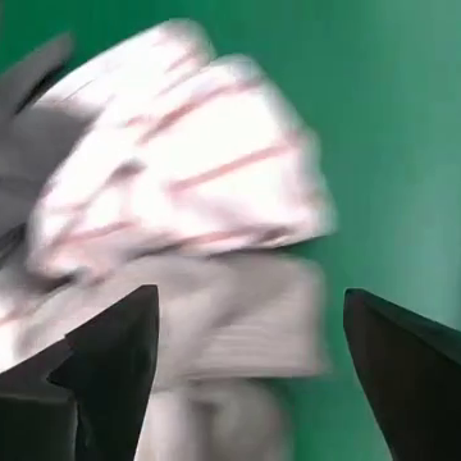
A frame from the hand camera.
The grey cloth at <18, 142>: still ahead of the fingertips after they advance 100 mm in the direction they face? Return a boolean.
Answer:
true
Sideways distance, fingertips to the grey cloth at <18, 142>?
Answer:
It comes to 0.152 m to the left.
